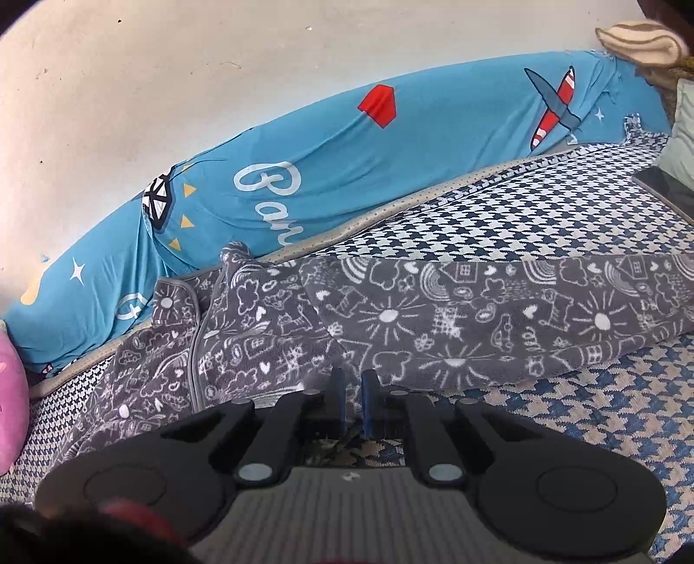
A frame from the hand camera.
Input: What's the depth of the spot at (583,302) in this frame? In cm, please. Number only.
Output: 21.5
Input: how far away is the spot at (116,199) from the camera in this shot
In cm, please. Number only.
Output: 43.0
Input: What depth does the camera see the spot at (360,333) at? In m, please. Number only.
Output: 0.259
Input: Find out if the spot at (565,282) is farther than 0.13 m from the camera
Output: Yep
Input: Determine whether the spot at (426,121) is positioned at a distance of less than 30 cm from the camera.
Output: Nope
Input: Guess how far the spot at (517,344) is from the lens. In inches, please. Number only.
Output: 8.7
